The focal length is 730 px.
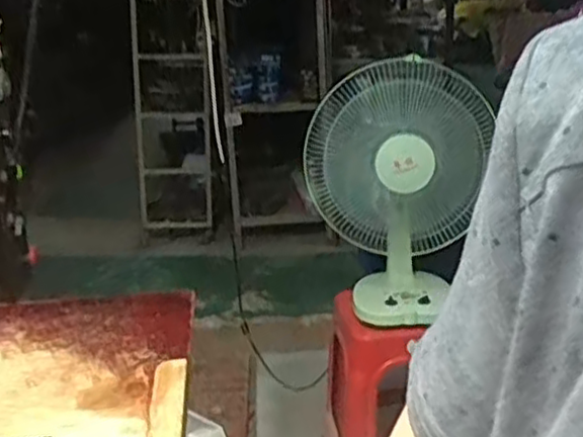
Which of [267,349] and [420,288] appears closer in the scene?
[420,288]

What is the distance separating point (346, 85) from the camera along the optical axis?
1.43 meters

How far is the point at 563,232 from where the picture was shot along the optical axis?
24.2cm

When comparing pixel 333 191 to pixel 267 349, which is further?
pixel 267 349

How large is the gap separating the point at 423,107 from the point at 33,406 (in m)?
0.99

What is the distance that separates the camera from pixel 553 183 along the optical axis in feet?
0.79

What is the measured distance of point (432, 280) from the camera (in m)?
1.78

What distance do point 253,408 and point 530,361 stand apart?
6.671 feet

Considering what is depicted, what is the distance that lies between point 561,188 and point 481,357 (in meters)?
0.08

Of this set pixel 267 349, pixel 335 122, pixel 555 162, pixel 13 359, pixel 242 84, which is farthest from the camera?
pixel 242 84

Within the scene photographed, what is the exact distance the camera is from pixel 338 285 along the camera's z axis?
2914 millimetres

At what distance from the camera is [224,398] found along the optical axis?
87.92 inches

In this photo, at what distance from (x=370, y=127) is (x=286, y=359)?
115.1cm

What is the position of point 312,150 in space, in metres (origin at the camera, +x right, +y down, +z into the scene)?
(0.043, -0.141, 1.499)

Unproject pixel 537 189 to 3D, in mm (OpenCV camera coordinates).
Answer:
(87, -10, 254)

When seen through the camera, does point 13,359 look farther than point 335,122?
No

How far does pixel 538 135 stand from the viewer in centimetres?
25.2

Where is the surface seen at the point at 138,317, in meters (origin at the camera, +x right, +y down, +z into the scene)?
(-0.192, 0.124, 0.919)

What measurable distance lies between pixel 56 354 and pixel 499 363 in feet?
2.24

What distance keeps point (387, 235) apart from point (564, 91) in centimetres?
140.8

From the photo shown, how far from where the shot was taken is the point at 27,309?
0.97m

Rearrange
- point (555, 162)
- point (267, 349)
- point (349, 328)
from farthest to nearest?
point (267, 349)
point (349, 328)
point (555, 162)

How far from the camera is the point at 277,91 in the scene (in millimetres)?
2658
